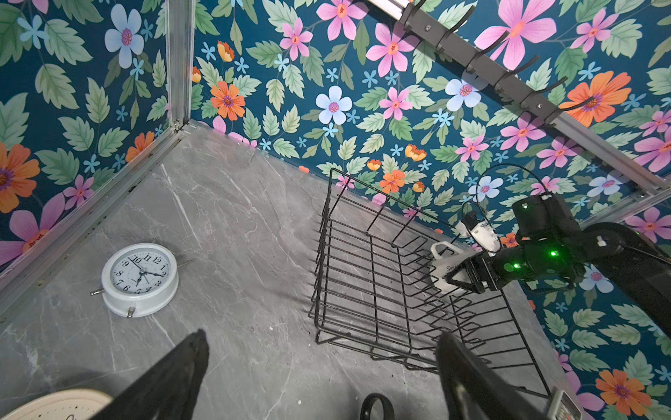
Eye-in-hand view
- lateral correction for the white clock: Left.
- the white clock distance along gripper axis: 18.6 centimeters.
